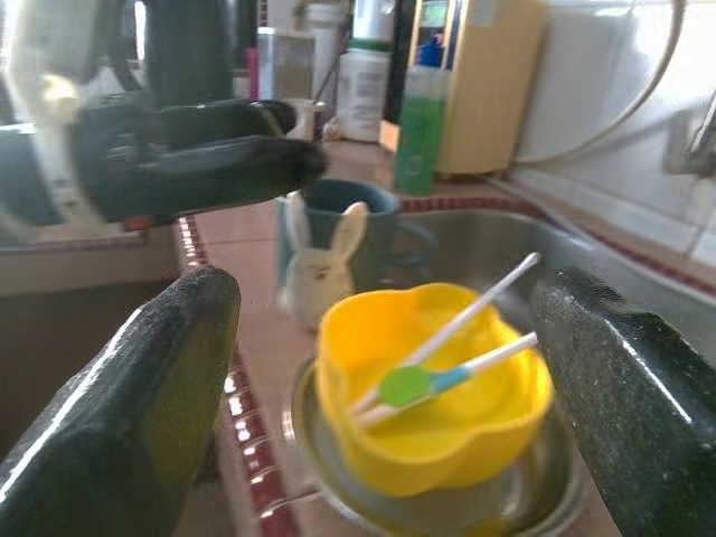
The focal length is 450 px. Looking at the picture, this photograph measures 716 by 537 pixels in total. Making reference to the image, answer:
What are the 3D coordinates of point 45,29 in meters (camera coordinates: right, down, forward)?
(-0.120, -0.091, 0.172)

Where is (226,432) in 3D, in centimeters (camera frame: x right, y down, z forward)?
(-7.5, 9.5, 25.4)

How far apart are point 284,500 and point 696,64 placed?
0.64m

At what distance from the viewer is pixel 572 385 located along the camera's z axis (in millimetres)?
82

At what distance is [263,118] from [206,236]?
25.2cm

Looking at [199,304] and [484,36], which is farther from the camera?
[484,36]

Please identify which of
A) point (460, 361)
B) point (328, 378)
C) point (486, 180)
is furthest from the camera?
point (486, 180)

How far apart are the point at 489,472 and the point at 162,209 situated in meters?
0.18

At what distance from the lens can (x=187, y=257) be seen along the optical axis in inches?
16.99

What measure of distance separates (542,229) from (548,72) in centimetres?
26.9

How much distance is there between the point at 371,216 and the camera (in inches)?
11.09

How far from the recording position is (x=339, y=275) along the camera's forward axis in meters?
0.29

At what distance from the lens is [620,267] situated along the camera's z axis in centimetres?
53.7

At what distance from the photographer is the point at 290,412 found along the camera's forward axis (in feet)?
0.73

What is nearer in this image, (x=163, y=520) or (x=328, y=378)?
(x=163, y=520)

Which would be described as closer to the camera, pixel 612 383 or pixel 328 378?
pixel 612 383

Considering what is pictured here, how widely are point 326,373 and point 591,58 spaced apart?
66.6cm

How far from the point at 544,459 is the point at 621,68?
0.59 meters

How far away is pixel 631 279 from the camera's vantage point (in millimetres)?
527

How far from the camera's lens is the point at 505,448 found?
0.597 ft

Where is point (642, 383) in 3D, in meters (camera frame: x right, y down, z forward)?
(0.040, 0.017, 0.063)

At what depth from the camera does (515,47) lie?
67.1cm

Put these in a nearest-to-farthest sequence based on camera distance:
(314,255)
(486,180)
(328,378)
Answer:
(328,378), (314,255), (486,180)
